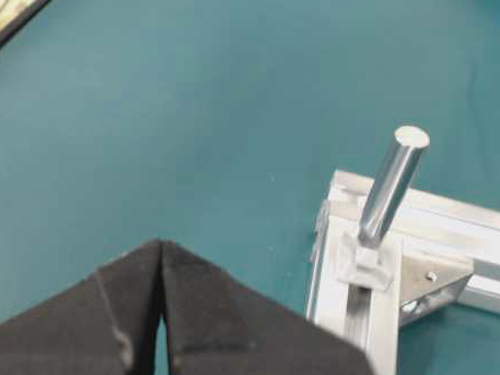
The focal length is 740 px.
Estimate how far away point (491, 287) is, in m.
0.295
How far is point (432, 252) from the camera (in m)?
0.290
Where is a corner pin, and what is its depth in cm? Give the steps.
Position in the image: (388, 190)
Edge pixels: (374, 178), (405, 193)
Span in the image = sqrt((405 - 374)^2 + (193 - 178)^2) = 34 px
Real span ≈ 1.2 cm
Depth = focal length * real span / span in the image = 740 * 1.2 / 34 = 26.1 cm
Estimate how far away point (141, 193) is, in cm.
32.4
